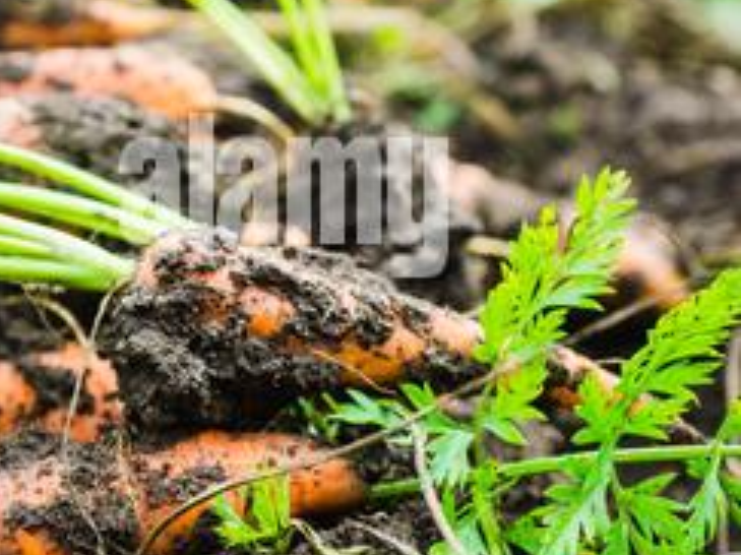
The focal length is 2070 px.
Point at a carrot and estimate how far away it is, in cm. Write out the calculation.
Pixel: (282, 336)
Endpoints: (105, 330), (605, 373)
Apparent span = sqrt((605 - 105)^2 + (373 - 330)^2) = 502 px
Physical span: about 14.7 cm
Distance = focal length * physical span / apparent span = 2070 * 14.7 / 502 = 60.6 cm
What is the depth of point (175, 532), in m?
0.596
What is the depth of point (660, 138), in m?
0.904
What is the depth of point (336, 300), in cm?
61.1
